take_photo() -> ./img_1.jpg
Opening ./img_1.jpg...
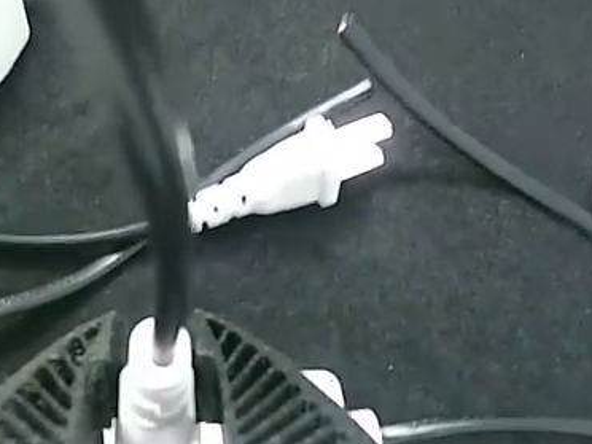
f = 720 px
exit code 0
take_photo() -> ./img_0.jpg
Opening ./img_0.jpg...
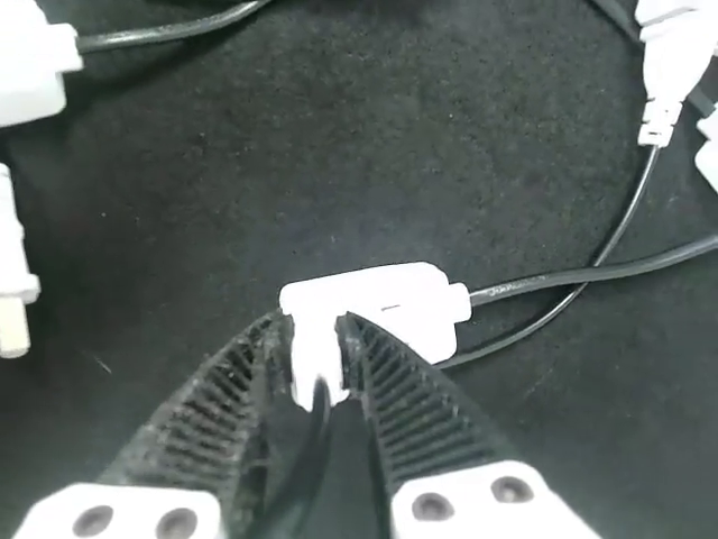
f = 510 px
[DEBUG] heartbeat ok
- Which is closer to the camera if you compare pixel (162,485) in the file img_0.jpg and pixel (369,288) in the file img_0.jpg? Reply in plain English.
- Between pixel (162,485) in the file img_0.jpg and pixel (369,288) in the file img_0.jpg, the one that comes first in depth is pixel (162,485) in the file img_0.jpg.
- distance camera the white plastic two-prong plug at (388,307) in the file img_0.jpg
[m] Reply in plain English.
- The camera depth at the white plastic two-prong plug at (388,307) in the file img_0.jpg is 0.139 meters.
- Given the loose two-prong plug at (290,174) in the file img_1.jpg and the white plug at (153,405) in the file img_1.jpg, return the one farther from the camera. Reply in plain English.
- Between the loose two-prong plug at (290,174) in the file img_1.jpg and the white plug at (153,405) in the file img_1.jpg, the greater distance from the camera belongs to the loose two-prong plug.
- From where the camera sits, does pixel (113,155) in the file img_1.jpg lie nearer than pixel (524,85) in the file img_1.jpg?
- Yep
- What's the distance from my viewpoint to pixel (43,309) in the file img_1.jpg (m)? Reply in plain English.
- Pixel (43,309) in the file img_1.jpg is at a depth of 0.160 meters.
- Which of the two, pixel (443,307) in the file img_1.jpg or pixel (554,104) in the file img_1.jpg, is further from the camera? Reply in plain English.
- In terms of distance to the camera, between pixel (443,307) in the file img_1.jpg and pixel (554,104) in the file img_1.jpg the larger belongs to pixel (554,104) in the file img_1.jpg.
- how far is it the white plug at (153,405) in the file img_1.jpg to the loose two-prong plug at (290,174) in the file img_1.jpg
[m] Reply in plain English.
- Between the white plug at (153,405) in the file img_1.jpg and the loose two-prong plug at (290,174) in the file img_1.jpg, the distance is 0.076 meters.
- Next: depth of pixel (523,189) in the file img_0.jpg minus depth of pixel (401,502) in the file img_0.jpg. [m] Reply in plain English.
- Along the optical axis, pixel (523,189) in the file img_0.jpg is offset behind pixel (401,502) in the file img_0.jpg by 0.092 meters.
